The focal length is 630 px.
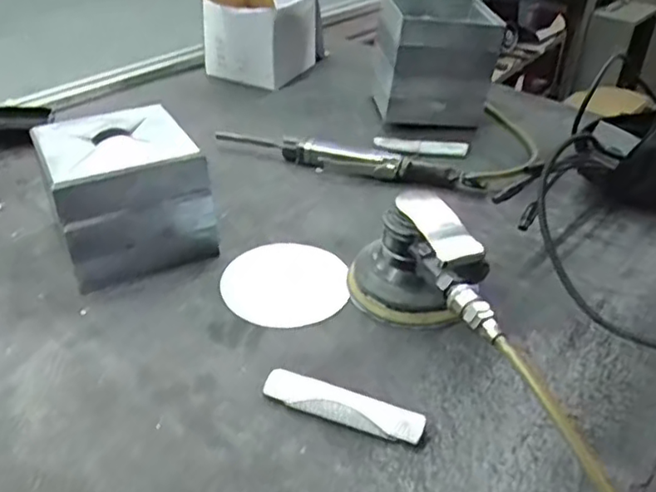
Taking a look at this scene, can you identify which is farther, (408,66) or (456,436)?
(408,66)

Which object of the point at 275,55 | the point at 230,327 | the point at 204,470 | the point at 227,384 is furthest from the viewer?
the point at 275,55

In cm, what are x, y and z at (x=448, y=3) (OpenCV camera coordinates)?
(18.0, -36.1, 93.4)

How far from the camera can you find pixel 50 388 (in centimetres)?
46.6

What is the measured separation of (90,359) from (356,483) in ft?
0.76

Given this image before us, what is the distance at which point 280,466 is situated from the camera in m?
0.41

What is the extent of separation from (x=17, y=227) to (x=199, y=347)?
26.9 centimetres

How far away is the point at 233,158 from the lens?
29.92 inches

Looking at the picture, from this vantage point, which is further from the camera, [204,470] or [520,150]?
[520,150]

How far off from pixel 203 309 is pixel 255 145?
297mm

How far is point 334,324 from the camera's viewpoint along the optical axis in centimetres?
52.6

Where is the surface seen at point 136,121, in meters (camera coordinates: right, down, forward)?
(-0.181, -0.118, 0.595)

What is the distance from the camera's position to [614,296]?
1.864ft

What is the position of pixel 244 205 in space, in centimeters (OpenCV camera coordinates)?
(-9.1, -4.4, 68.7)

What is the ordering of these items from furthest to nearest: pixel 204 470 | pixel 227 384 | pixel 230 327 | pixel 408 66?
pixel 408 66 > pixel 230 327 > pixel 227 384 > pixel 204 470

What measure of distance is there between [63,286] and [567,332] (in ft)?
1.44

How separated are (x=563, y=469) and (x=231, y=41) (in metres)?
0.75

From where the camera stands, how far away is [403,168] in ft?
2.38

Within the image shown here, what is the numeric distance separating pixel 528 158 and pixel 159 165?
469mm

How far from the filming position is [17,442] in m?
0.42

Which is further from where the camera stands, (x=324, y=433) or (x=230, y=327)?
(x=230, y=327)

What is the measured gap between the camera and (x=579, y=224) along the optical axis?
677 mm

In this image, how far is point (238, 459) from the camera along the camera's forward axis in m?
0.42
